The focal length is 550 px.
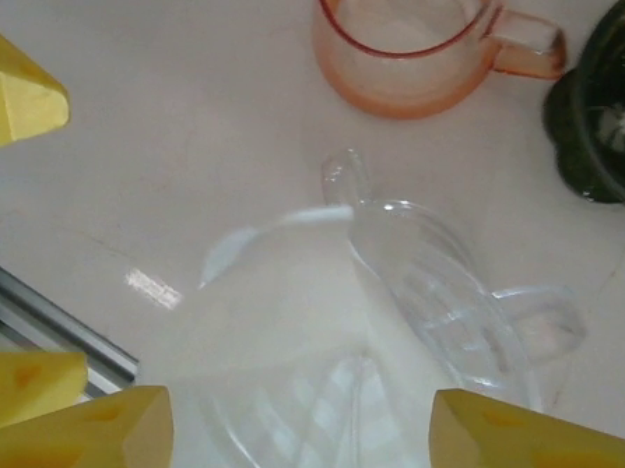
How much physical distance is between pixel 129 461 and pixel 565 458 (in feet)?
0.187

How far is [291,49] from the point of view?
0.325 meters

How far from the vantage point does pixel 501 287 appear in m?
0.312

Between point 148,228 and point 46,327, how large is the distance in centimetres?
10.4

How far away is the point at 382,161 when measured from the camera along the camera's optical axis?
1.048ft

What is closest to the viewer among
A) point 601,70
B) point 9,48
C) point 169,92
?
point 9,48

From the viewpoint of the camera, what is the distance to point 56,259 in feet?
1.191

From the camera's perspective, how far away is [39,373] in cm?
11.4

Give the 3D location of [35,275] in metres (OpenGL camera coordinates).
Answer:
(-0.188, -0.028, -0.367)

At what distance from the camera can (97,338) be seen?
36.2 centimetres

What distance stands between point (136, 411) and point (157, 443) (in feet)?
0.033

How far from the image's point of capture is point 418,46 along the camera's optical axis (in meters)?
0.311

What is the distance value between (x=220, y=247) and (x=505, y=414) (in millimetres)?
274

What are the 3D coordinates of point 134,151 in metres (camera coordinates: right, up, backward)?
(-0.114, 0.053, -0.348)

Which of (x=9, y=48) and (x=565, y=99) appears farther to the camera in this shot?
(x=565, y=99)

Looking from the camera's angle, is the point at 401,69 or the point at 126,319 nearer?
the point at 401,69

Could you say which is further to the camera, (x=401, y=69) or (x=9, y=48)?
(x=401, y=69)

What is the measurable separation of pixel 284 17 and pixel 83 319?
234 millimetres

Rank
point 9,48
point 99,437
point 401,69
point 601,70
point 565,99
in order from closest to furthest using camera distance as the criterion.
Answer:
1. point 99,437
2. point 9,48
3. point 601,70
4. point 565,99
5. point 401,69

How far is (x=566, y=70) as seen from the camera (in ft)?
0.976

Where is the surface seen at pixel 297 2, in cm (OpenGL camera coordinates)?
(-0.9, 13.8, -32.2)

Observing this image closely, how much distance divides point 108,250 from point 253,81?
0.475 feet

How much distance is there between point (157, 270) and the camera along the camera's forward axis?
350 millimetres
